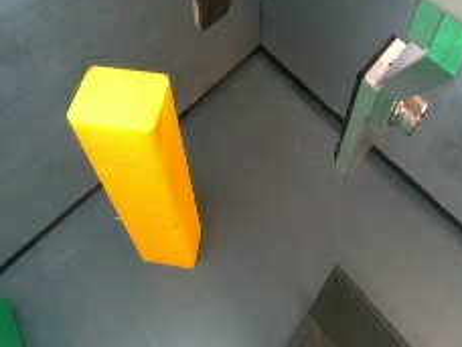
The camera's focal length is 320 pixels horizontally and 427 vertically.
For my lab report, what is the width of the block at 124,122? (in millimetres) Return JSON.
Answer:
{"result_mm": 54}
